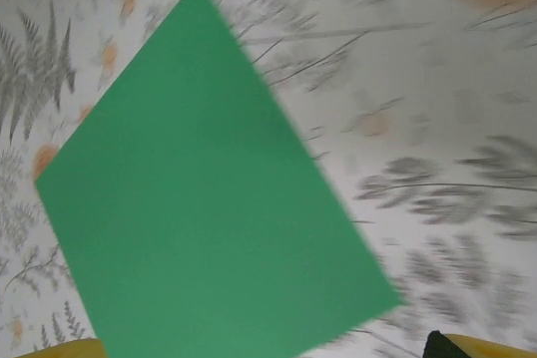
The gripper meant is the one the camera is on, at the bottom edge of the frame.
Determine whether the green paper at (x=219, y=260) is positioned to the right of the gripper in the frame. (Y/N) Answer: N
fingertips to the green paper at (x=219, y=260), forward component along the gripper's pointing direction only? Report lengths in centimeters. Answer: 10.3 cm in the pointing direction.
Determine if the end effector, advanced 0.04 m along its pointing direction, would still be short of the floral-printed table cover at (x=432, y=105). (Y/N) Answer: Y
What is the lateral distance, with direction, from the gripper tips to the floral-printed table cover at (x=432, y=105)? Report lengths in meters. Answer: Should be 0.065 m to the right.
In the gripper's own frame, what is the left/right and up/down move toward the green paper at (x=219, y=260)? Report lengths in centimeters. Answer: It's 2.3 cm to the left and 4.0 cm down in the gripper's frame.
